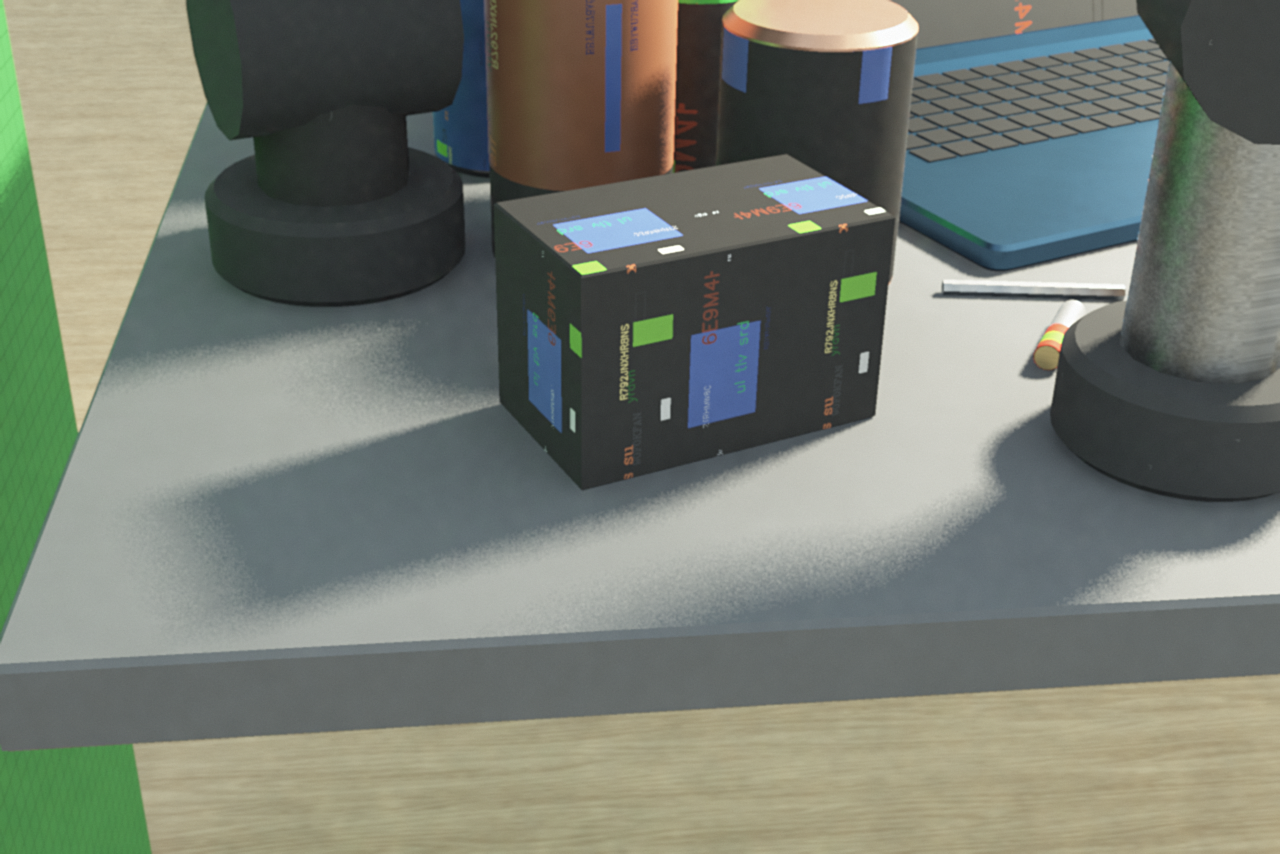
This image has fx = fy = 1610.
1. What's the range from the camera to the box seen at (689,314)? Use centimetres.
50.1 cm
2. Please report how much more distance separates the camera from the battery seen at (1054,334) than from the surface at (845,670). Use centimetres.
13.4 cm
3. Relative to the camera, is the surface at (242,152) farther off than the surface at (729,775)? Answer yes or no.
no
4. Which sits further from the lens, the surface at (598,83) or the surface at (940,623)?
the surface at (598,83)
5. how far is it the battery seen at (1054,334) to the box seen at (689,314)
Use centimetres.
16.7 cm
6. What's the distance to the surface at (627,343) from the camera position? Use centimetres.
49.4 cm
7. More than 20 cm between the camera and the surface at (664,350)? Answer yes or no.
yes
